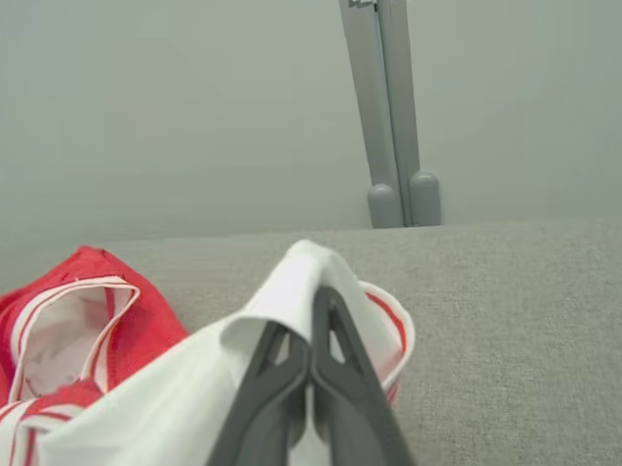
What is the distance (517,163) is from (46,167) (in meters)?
0.675

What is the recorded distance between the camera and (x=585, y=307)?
252 mm

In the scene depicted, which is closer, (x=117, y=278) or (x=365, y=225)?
(x=117, y=278)

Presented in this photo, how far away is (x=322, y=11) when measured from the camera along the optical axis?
21.10 inches

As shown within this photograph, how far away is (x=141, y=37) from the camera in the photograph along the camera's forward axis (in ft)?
1.947

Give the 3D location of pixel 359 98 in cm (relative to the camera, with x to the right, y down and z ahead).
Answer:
(5.7, -15.8, 58.3)

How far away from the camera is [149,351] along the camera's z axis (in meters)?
0.256

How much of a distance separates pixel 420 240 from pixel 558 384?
140mm

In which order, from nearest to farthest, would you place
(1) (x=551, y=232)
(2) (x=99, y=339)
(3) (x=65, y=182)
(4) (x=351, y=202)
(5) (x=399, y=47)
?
(2) (x=99, y=339)
(1) (x=551, y=232)
(5) (x=399, y=47)
(4) (x=351, y=202)
(3) (x=65, y=182)

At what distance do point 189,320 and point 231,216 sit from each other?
42.6 cm

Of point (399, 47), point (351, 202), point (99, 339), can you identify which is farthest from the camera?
point (351, 202)

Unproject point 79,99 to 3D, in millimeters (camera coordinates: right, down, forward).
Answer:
(-317, -183, 660)

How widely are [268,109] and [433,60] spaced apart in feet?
0.660

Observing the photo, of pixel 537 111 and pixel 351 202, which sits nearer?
pixel 537 111

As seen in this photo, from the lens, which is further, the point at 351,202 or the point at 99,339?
the point at 351,202

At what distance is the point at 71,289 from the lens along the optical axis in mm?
243

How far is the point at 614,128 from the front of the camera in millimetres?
548

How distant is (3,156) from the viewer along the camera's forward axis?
748 mm

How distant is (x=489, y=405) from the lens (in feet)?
0.700

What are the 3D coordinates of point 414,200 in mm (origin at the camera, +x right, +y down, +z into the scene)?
(136, -42, 648)

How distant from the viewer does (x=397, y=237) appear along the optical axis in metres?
0.345

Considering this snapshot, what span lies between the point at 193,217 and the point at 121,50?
25.0 centimetres

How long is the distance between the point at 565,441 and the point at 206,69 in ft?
1.790
